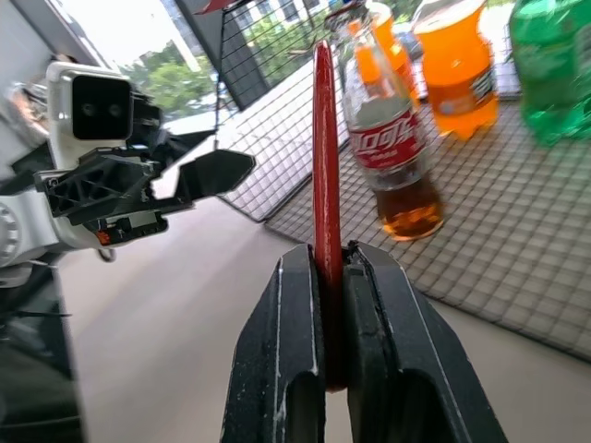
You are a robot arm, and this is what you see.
### Who's farther from the camera here, the point at column 265, row 254 or the point at column 102, row 161?
the point at column 265, row 254

### Estimate the camera's range to the point at column 274, row 233.
15.6 inches

### depth from camera for the point at column 444, row 305
9.6 inches

